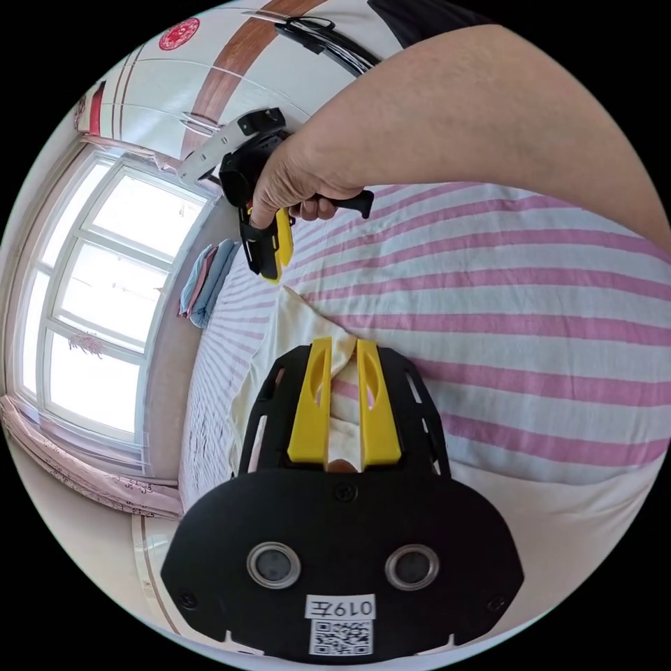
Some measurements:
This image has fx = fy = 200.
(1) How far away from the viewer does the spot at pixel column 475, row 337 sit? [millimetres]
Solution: 137
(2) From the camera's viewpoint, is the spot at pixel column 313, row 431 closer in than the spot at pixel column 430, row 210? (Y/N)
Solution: Y
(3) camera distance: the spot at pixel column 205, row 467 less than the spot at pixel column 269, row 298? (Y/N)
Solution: N
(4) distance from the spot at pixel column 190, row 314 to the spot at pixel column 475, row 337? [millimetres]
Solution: 1564
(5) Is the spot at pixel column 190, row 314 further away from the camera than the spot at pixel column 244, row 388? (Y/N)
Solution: Y
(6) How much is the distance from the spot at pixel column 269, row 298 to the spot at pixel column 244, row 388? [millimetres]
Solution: 227
